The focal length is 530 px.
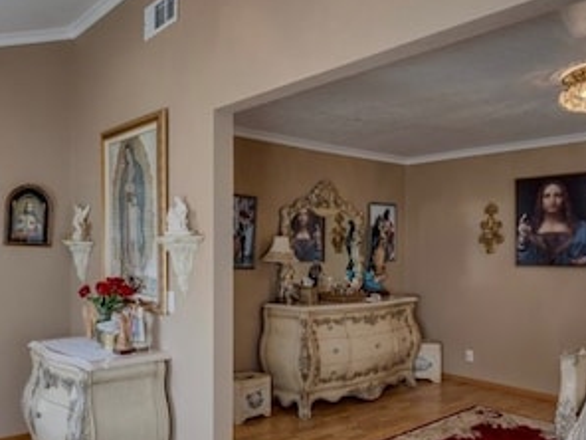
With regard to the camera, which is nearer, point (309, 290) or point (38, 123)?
point (38, 123)

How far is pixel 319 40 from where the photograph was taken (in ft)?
7.26

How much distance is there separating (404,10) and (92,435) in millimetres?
2342

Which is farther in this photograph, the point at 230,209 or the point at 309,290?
the point at 309,290

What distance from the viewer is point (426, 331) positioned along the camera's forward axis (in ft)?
21.6

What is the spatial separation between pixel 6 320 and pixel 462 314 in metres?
4.80

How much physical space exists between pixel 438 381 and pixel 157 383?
412cm

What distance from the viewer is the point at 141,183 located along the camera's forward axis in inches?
123

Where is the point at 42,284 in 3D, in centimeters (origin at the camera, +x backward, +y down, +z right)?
(-362, 48, -186)

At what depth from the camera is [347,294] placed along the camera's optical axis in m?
5.65

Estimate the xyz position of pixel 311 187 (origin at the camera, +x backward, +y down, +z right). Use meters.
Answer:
(-5.61, -0.33, 0.14)

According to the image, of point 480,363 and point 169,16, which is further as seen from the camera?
point 480,363

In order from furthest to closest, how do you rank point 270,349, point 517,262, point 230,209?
point 517,262 → point 270,349 → point 230,209

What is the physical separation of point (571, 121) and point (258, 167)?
269 centimetres

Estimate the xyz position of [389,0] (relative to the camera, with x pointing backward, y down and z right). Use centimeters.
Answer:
(-199, -76, 31)

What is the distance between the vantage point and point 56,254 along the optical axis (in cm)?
371

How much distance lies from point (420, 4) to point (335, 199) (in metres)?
3.96

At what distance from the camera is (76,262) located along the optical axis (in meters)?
3.65

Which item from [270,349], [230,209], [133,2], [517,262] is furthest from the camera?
[517,262]

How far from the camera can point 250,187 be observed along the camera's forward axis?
499 cm

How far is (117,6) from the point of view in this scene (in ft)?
11.1

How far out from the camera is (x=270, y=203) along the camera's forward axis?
5.16 meters

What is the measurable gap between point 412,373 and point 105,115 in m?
4.20
